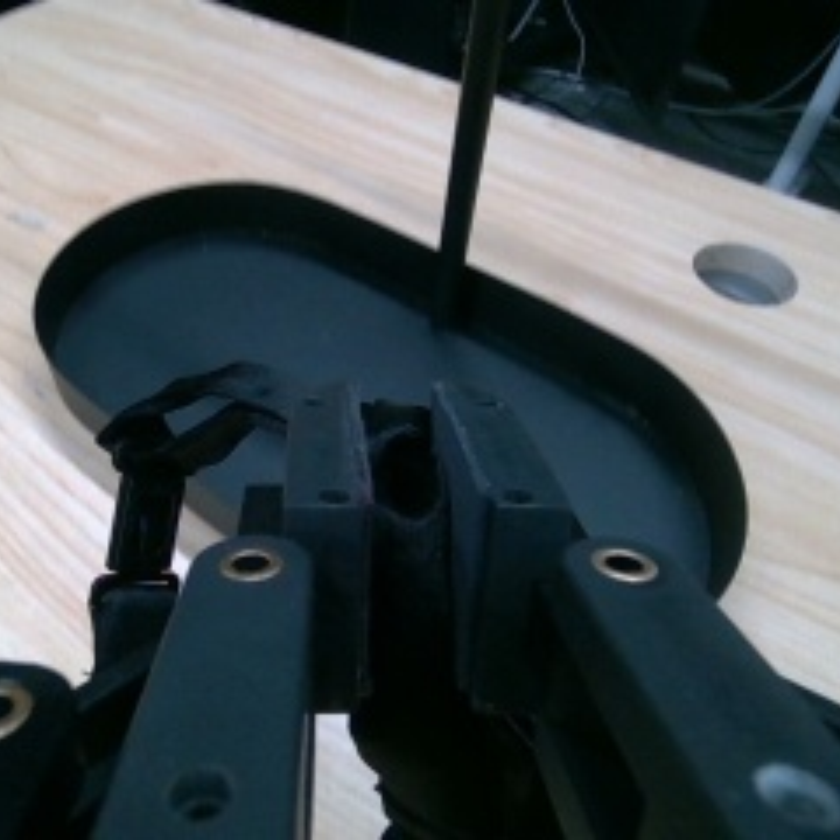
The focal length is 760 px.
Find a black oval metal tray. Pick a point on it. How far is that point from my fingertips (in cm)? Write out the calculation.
Where the fingertips would meet: at (391, 464), depth ≈ 11.2 cm
Black oval metal tray: at (225, 271), depth ≈ 36.8 cm
Forward = object depth − fingertip depth = 36.8 − 11.2 = 25.6 cm
Right of the fingertips ≈ -6.0 cm
Down from the fingertips ≈ -7.8 cm
Total distance = √(forward² + right² + down²) = √(25.6² + (-6.0)² + (-7.8)²) = 27.4 cm
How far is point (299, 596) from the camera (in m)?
0.068
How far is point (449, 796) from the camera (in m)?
0.086
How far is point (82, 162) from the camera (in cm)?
43.8
